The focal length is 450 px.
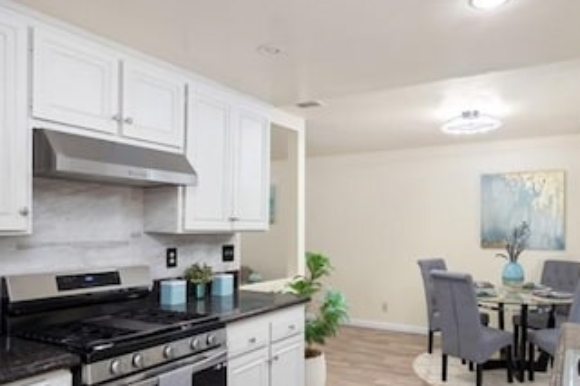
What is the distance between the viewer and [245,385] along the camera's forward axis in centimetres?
239

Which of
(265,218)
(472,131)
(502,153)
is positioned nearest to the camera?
(265,218)

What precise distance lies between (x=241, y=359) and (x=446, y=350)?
2181mm

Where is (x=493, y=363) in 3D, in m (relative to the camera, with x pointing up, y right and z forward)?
(-1.63, 1.95, 3.97)

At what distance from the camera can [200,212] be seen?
2735 mm

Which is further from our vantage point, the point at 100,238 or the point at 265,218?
the point at 265,218

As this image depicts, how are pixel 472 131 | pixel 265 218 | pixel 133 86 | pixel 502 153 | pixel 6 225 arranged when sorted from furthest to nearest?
pixel 502 153
pixel 472 131
pixel 265 218
pixel 133 86
pixel 6 225

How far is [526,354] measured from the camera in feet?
13.2

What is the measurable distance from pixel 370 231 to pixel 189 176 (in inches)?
161

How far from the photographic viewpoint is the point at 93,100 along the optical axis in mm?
2259

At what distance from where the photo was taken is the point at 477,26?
2098 mm

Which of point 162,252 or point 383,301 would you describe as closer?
point 162,252

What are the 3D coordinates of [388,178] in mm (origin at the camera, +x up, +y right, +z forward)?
(159, 1379, 6096)

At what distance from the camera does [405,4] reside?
193 centimetres

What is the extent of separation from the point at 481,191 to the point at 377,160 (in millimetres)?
1453

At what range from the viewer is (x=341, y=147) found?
5.90 metres

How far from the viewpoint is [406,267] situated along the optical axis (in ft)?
19.2

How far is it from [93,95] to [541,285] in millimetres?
4563

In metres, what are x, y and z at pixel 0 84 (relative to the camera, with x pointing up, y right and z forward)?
(0.41, -1.14, 1.94)

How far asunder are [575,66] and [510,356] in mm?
2415

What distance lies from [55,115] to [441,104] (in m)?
2.94

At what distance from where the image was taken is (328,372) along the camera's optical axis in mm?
4130
